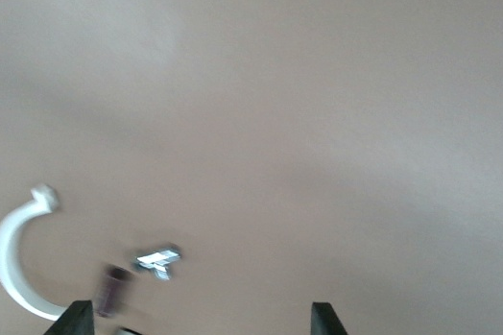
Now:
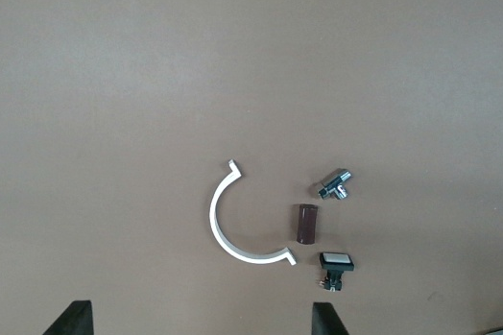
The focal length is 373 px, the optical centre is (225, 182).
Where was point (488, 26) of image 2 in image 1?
[391, 144]
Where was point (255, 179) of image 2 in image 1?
[72, 219]
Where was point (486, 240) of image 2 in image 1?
out of view
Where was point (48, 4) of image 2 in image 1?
out of view
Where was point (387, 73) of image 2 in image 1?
[259, 154]
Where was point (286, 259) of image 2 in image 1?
hidden
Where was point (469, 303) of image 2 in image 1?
out of view
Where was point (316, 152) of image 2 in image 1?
[149, 214]
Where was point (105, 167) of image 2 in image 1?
out of view
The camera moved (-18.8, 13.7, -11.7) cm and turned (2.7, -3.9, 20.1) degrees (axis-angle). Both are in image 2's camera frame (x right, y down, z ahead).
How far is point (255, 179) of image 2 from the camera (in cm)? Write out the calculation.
Match in image 1: (72, 219)
Lens distortion: small
Corrected for the turn = (72, 219) rotated by (-2.7, 3.9, -20.1) degrees = (124, 281)
Parallax in x = 124 - 255 = -131 px
Pixels from centre = 124 - 225 = -101 px
Depth = (focal length × move right - pixels from centre × move ahead) / parallax = (373 × (-18.8) - (-101) × (-11.7)) / (-131) = (-7012.4 - 1181.7) / (-131) = -8194.1 / (-131) = 62.6 cm
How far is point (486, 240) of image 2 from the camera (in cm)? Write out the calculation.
Match in image 1: out of view, so can't triangulate
Depth ≈ 60.7 cm
